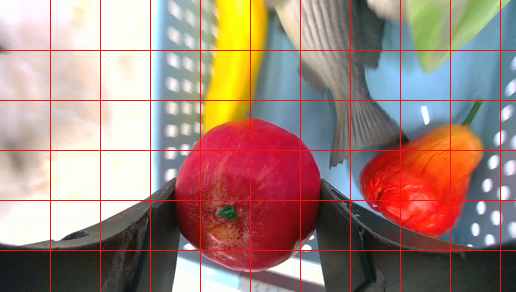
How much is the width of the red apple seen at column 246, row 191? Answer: Around 6.7 cm
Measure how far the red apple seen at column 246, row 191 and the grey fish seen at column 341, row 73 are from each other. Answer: Around 11.5 cm
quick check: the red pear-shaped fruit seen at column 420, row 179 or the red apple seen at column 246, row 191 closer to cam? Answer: The red apple
